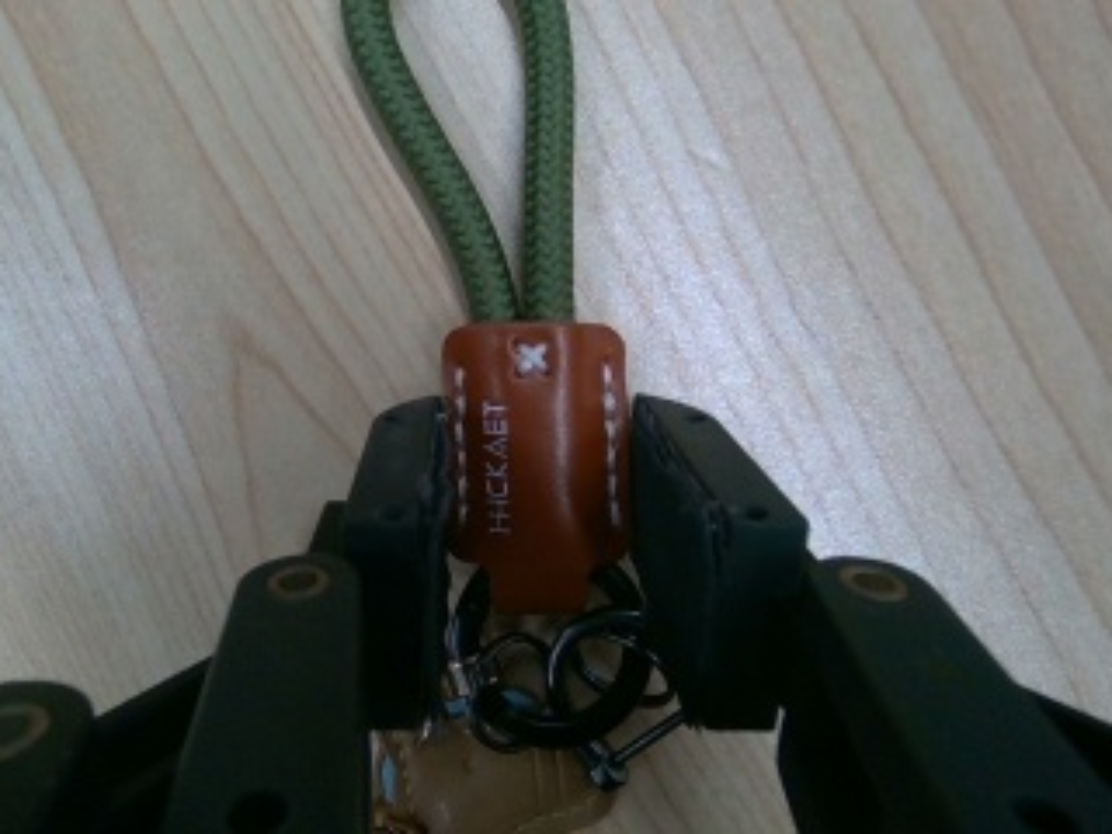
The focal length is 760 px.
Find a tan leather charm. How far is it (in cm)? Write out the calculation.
Location: (533, 373)
Endpoints: (535, 324), (535, 613)
Apparent size = 613 - 324 = 289 px
Actual size ~ 3.3 cm
Distance from the camera = focal length * actual size / apparent size = 760 * 3.3 / 289 = 8.7 cm
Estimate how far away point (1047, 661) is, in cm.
10.7
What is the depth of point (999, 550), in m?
0.11
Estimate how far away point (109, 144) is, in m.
0.11
